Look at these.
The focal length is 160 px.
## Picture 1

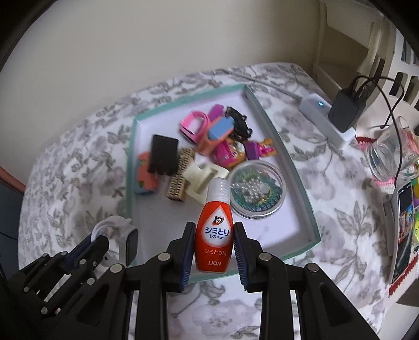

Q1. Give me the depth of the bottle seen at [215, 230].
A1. roughly 10.5 cm

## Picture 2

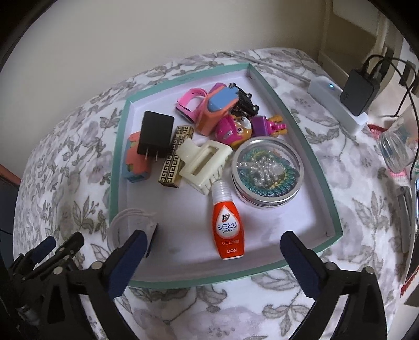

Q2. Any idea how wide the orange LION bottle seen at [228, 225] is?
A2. roughly 2.6 cm

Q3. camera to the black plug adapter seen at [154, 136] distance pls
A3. roughly 17.2 cm

